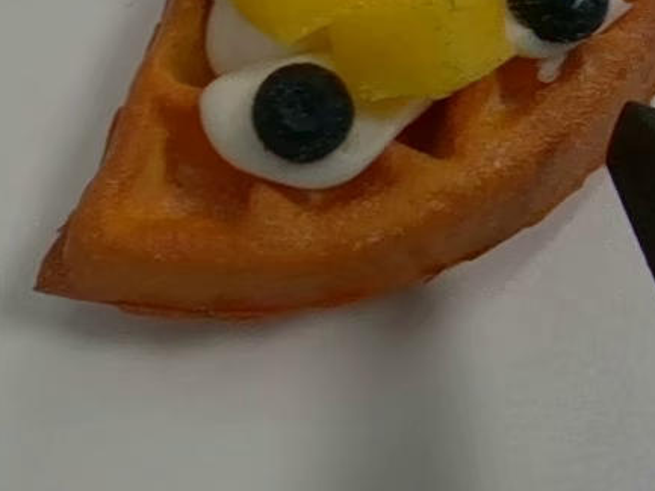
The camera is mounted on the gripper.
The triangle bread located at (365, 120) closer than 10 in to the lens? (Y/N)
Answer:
Y
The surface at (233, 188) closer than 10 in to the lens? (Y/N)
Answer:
Y
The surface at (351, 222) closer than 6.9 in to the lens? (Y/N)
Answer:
Y
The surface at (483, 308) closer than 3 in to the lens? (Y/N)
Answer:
N
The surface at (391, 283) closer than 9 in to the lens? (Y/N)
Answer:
Y
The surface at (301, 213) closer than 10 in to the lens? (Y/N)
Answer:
Y
